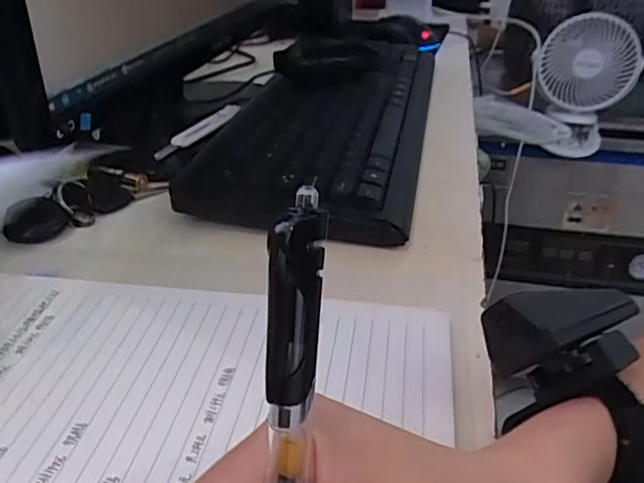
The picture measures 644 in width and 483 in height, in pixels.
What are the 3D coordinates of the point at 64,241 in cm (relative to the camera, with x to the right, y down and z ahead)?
(-17.0, 0.0, 37.6)

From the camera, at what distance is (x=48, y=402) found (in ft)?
0.842

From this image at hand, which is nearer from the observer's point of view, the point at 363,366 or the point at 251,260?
the point at 363,366

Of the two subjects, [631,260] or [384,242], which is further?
[631,260]

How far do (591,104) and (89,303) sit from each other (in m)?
0.809

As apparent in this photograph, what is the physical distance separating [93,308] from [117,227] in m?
0.094

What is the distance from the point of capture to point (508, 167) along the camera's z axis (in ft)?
3.301

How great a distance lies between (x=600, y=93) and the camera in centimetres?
85.3

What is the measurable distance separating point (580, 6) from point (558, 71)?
0.565 ft

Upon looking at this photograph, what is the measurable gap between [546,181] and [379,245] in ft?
2.386

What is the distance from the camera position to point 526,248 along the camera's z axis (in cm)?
111.0

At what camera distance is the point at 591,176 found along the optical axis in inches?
38.43

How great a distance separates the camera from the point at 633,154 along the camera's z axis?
0.933 m

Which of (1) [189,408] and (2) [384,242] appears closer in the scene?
(1) [189,408]

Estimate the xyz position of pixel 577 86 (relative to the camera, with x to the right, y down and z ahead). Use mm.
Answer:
(379, -230, 847)

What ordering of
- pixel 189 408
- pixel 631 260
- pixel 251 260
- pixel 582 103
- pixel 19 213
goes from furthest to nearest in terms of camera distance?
pixel 631 260
pixel 582 103
pixel 19 213
pixel 251 260
pixel 189 408

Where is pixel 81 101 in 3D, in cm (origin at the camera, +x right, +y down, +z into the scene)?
(-14.1, -8.2, 33.4)

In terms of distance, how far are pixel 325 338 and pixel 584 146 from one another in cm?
77.9

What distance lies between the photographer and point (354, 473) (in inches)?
6.04

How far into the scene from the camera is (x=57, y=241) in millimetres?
375

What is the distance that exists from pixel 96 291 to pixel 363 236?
167 mm

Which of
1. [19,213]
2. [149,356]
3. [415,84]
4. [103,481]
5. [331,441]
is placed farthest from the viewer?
[415,84]

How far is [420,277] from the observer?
353mm
